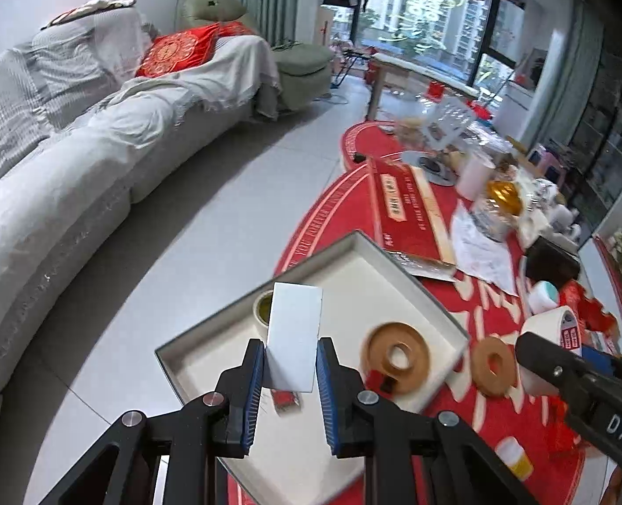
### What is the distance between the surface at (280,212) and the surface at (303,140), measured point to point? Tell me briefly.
Just about 67.6 centimeters.

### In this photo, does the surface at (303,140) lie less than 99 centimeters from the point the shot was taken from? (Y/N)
N

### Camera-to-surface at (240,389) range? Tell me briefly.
Approximately 7.6 centimeters.

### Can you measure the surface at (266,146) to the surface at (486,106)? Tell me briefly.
Looks like 336.0 centimeters.

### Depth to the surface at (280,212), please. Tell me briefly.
About 106.9 centimeters.

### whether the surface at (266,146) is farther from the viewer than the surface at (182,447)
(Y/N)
Y

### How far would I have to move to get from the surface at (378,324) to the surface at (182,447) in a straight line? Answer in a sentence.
I'd say 28.5 centimeters.

